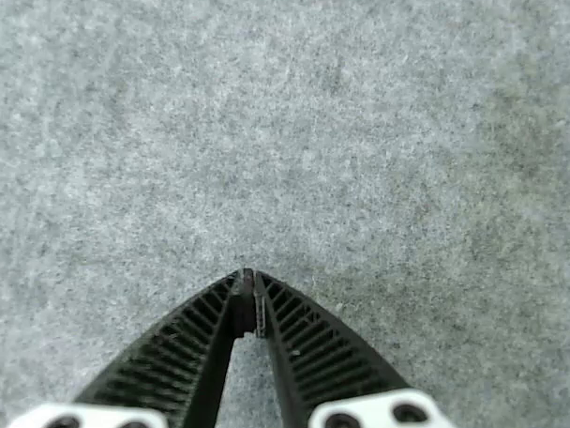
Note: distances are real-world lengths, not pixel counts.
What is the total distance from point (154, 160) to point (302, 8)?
0.073 metres

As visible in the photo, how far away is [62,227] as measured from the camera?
5.60 inches

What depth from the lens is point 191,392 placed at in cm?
8.0

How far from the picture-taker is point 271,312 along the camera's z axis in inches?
4.12

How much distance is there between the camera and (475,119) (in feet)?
0.466

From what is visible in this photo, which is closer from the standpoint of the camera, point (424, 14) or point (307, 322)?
point (307, 322)

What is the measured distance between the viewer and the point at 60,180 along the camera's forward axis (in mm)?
144

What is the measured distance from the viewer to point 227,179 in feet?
0.466

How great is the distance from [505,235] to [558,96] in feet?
0.161

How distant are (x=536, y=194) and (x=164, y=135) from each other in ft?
0.403

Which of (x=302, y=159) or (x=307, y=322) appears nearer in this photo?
(x=307, y=322)

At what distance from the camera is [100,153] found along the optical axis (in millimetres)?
144

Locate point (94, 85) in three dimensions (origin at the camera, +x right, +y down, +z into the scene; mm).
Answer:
(-67, -45, 147)

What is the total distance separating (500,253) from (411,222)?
0.094ft

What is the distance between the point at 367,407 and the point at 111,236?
0.335 ft

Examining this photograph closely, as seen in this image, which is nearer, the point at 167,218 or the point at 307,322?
the point at 307,322

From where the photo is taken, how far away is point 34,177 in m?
0.145

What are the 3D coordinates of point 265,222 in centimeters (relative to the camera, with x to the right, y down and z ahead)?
(-0.6, 0.3, 14.0)

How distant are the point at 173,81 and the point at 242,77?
0.078 ft

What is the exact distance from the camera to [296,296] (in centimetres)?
10.9

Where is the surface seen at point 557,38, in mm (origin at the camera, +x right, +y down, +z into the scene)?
(90, -58, 144)
